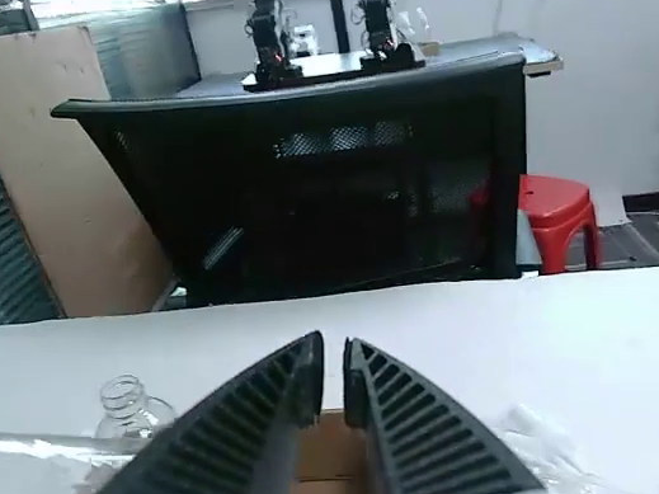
Q1. How much more distant from the viewpoint is point (577, 75) than point (260, 200)?
[A] 579mm
[B] 288mm
[C] 1165mm
A1. [C]

Q2. Which is nearer to the camera, would you say: point (203, 34) or point (57, 391)?
[A] point (203, 34)
[B] point (57, 391)
A2. [B]

Q3. Need depth of point (447, 14) from the camera.
[A] 6431mm
[B] 12132mm
[C] 1807mm
[D] 3409mm
A3. [C]

Q4. Can you tell me whether point (186, 400) or point (109, 233) is closer to the camera?
[A] point (186, 400)
[B] point (109, 233)
A4. [A]

Q5. How far off is point (447, 14) from point (577, 75)?
[A] 469mm
[B] 188mm
[C] 297mm
[D] 119mm
A5. [A]

Q6. Report the point-to-point distance between point (57, 391) and point (260, 200).
[A] 499mm
[B] 303mm
[C] 184mm
[D] 822mm
A6. [B]

